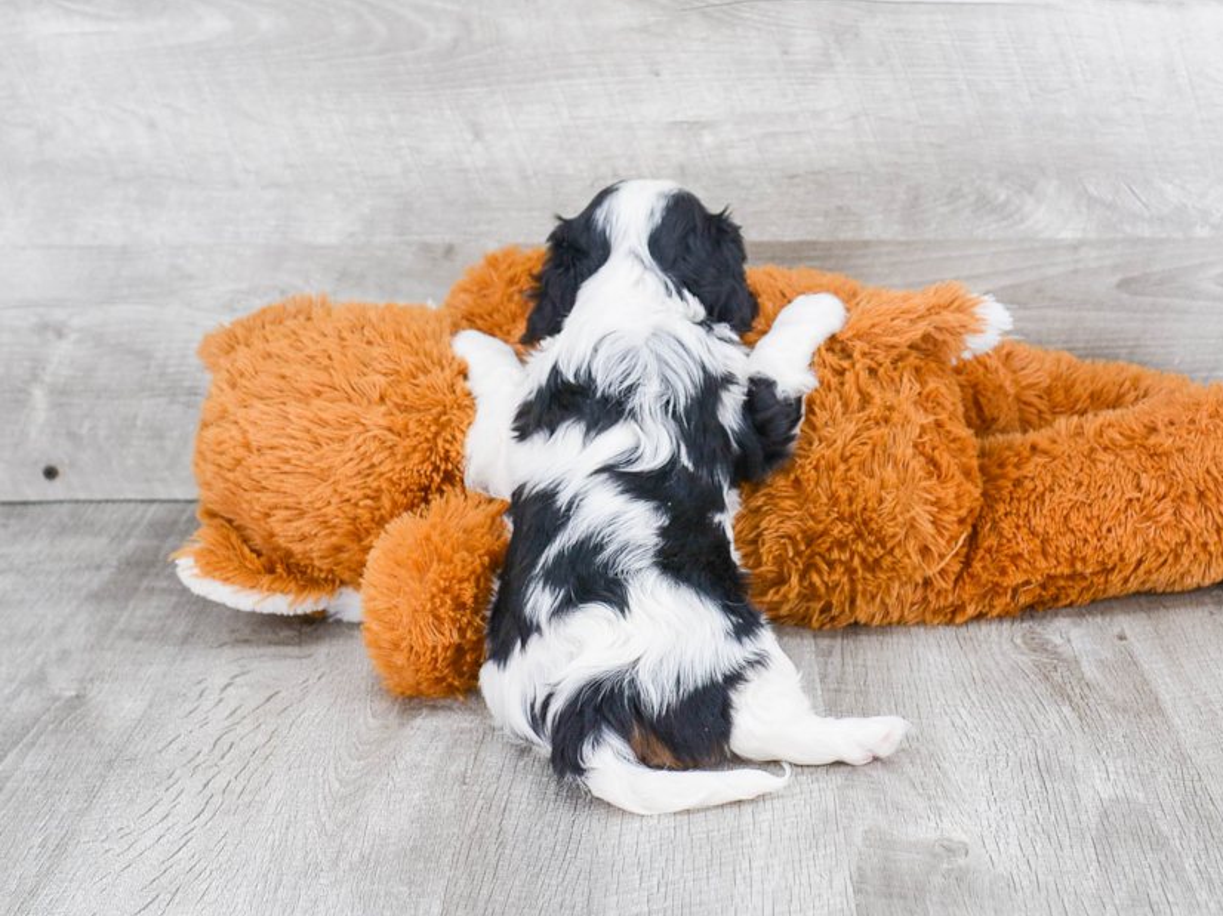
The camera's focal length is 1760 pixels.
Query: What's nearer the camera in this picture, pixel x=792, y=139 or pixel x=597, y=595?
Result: Pixel x=597, y=595.
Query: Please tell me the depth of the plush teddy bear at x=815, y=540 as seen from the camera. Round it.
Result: 90 cm.
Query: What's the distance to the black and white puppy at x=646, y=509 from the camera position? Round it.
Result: 82 cm.
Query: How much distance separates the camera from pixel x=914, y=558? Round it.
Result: 90 cm.
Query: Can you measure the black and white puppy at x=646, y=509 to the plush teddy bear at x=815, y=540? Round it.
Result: 12 cm.
